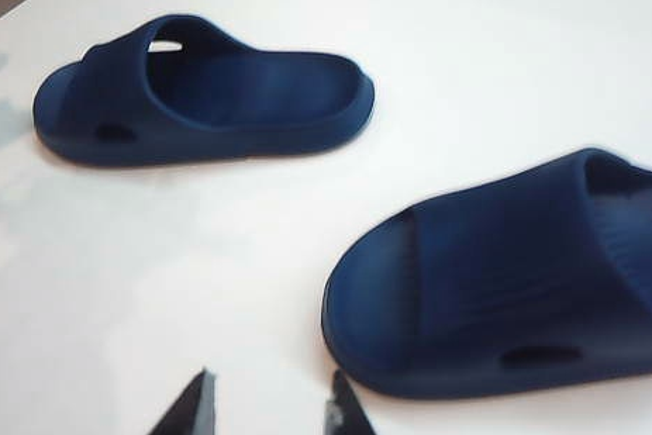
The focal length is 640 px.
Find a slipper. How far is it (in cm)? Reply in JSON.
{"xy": [587, 266], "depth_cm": 26.8}
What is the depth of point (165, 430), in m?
0.08
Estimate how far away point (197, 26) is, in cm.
50.2
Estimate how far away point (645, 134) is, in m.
0.40
